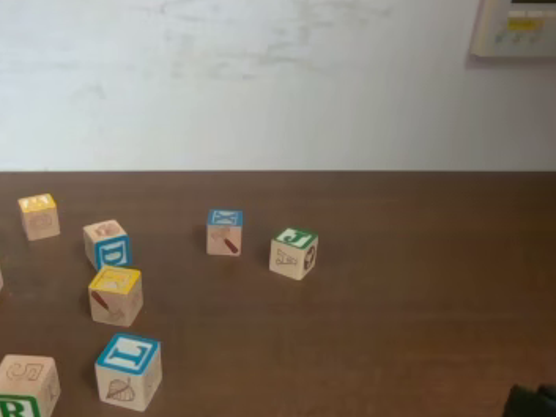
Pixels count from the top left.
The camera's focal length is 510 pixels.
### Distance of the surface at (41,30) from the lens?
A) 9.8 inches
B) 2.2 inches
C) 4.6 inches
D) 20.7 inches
D

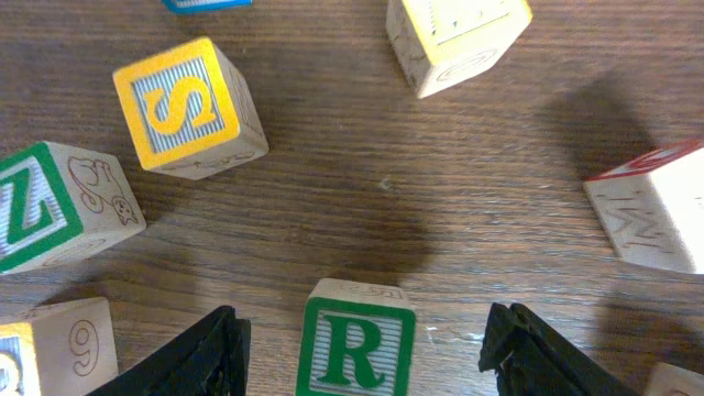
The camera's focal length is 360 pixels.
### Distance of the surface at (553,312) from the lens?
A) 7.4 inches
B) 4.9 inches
B

